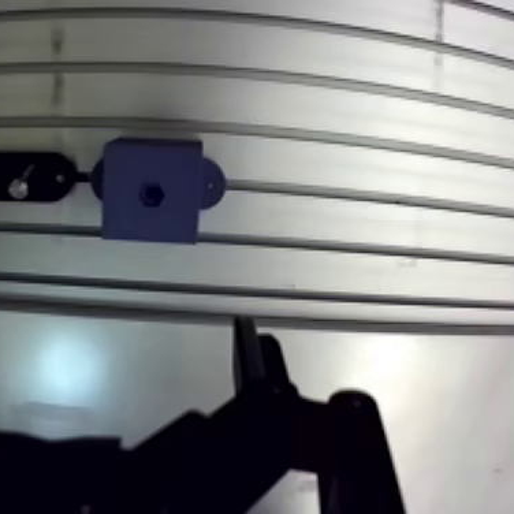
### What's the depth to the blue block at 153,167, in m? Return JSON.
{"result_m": 0.387}

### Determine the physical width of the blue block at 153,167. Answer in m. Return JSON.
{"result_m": 0.076}

